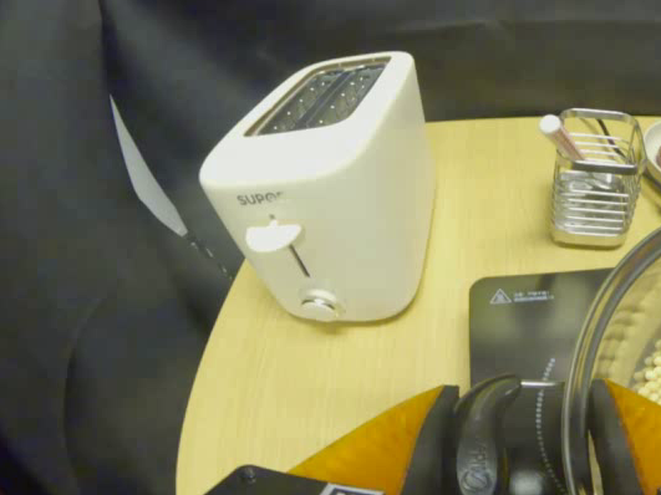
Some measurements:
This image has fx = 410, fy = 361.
1. How much distance separates the camera from the spot at [491, 26]?
[A] 202 millimeters
[B] 1564 millimeters
[C] 791 millimeters
[D] 400 millimeters
D
2. How much distance separates the camera from the spot at [583, 473]?
[A] 180 millimeters
[B] 86 millimeters
[C] 59 millimeters
[D] 124 millimeters
B
3. How much distance separates the camera from the spot at [366, 430]?
[A] 118 millimeters
[B] 491 millimeters
[C] 241 millimeters
A
